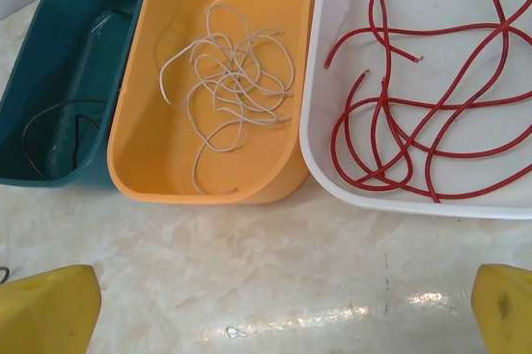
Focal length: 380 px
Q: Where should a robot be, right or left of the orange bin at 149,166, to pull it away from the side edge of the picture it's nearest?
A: right
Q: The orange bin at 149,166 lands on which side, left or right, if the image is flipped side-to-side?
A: right
